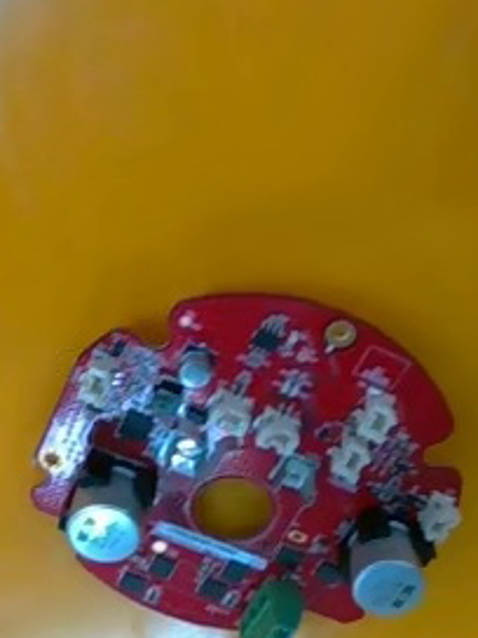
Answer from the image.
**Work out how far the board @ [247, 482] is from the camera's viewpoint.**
20.8 centimetres

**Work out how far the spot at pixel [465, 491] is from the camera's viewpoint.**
21.6 centimetres

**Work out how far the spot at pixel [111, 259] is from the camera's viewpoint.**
19.5 centimetres

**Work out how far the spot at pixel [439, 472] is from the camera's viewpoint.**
20.1 centimetres

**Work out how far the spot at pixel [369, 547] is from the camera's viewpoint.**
19.8 centimetres

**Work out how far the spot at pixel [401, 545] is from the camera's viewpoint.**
19.6 centimetres

